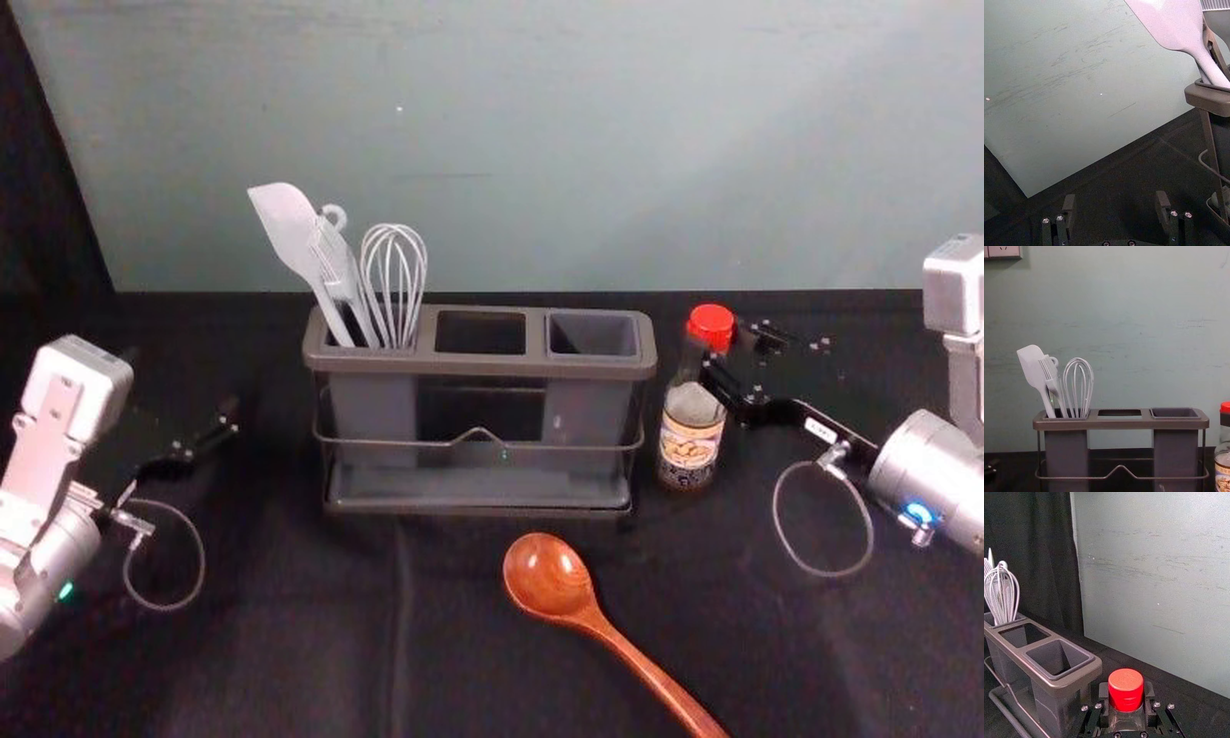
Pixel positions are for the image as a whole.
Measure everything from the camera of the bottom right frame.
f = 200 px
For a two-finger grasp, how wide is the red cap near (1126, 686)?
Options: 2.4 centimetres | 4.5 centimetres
2.4 centimetres
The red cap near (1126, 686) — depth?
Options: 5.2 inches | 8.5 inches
5.2 inches
